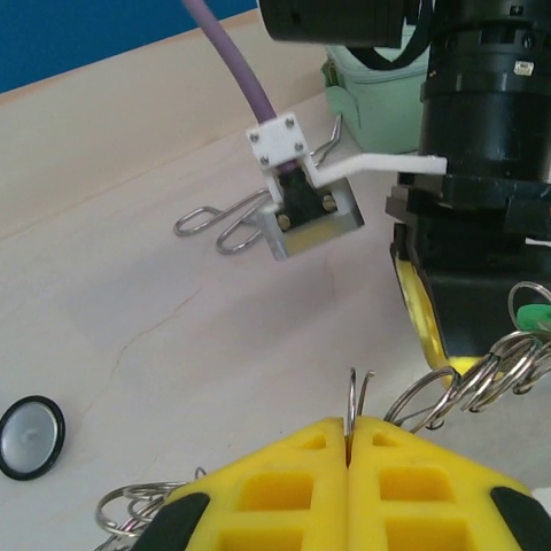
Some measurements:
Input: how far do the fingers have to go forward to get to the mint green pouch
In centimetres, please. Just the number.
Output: 40.3
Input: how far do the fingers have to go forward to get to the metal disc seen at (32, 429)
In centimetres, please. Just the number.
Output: 12.4
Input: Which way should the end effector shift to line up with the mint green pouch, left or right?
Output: right
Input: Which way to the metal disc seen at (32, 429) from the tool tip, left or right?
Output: left
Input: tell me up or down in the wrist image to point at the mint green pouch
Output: up
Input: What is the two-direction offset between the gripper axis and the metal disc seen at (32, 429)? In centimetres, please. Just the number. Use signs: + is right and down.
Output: -18.2, 12.1
